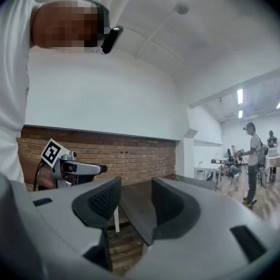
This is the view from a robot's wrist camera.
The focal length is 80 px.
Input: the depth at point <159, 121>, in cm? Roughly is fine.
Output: The camera is separated from point <159, 121> by 128 centimeters.
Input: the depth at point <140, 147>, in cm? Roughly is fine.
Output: The camera is separated from point <140, 147> by 123 centimeters.
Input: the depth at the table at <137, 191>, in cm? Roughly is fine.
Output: The camera is separated from the table at <137, 191> by 86 centimeters.
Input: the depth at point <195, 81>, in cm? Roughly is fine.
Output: The camera is separated from point <195, 81> by 131 centimeters.
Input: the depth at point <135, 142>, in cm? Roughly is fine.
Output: The camera is separated from point <135, 142> by 119 centimeters.
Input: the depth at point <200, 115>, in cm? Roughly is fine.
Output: The camera is separated from point <200, 115> by 227 centimeters.
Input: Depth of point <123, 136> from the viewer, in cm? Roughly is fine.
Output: Point <123, 136> lies at roughly 110 centimeters from the camera.
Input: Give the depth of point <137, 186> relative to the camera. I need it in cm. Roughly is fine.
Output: Point <137, 186> appears at a camera distance of 99 centimeters.
